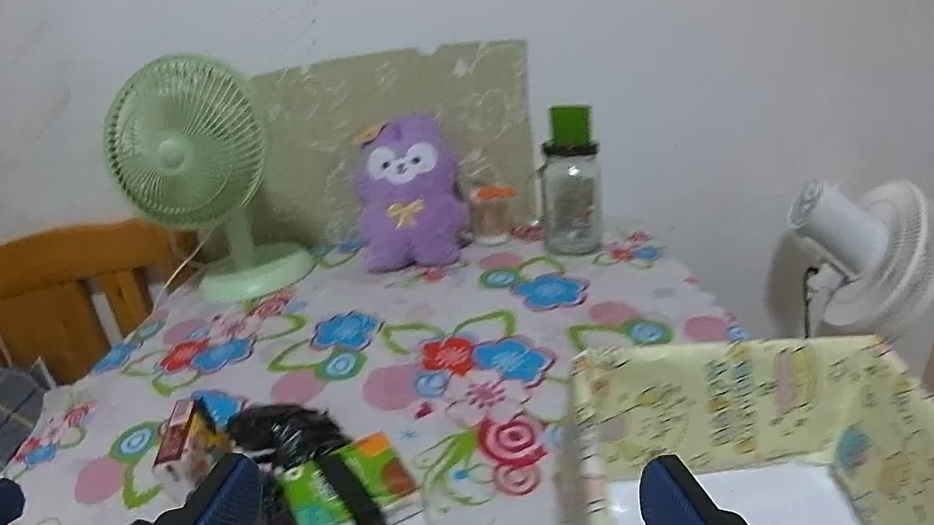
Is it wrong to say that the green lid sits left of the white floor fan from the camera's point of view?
No
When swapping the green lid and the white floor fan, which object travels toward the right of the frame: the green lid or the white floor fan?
The green lid
